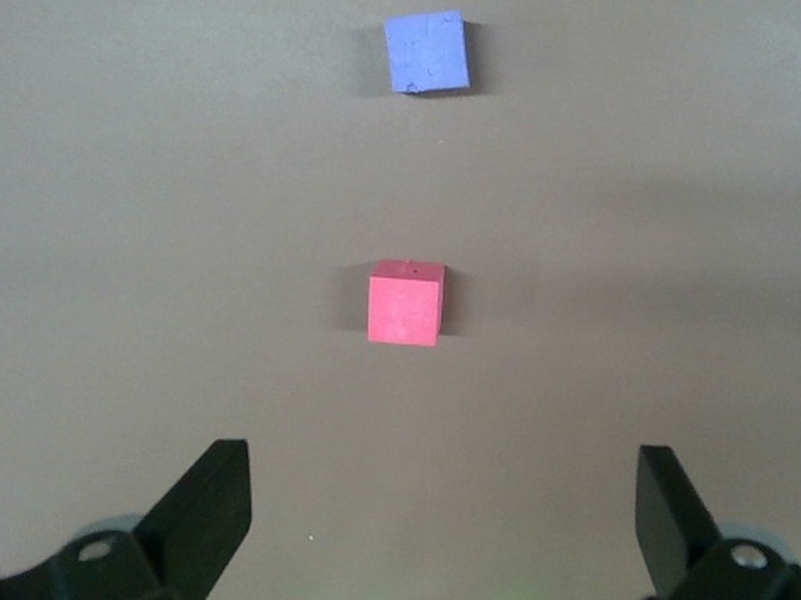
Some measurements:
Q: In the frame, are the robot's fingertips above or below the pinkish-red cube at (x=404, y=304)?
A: below
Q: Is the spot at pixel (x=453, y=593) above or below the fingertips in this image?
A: below
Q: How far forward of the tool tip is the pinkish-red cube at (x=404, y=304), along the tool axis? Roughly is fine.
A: ~40 cm
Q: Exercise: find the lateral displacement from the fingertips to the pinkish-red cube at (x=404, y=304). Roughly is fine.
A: left by 6 cm
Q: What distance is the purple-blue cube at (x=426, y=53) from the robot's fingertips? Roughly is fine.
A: ~42 cm
